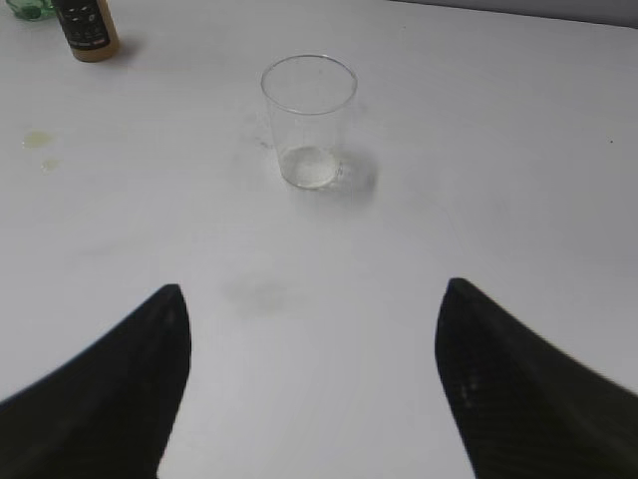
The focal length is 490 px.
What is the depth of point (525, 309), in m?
0.353
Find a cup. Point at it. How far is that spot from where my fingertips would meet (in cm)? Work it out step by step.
Where the fingertips would meet: at (316, 324), depth ≈ 12.1 cm
Cup: at (309, 89), depth ≈ 41.6 cm
Ahead = object depth - fingertip depth = 41.6 - 12.1 = 29.5 cm
Right of the fingertips ≈ -0.9 cm
Down from the fingertips ≈ -13.8 cm
Straight-line distance = √(ahead² + right² + down²) = √(29.5² + (-0.9)² + (-13.8)²) = 32.6 cm
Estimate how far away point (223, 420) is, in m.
0.303
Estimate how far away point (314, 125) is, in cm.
35.8
